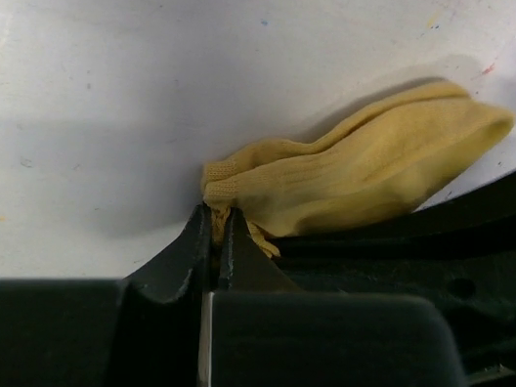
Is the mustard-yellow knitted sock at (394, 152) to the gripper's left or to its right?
right

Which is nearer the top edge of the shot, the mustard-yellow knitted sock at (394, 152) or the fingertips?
the mustard-yellow knitted sock at (394, 152)

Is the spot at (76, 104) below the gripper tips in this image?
no

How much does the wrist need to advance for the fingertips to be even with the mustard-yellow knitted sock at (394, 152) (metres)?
roughly 0.015 meters

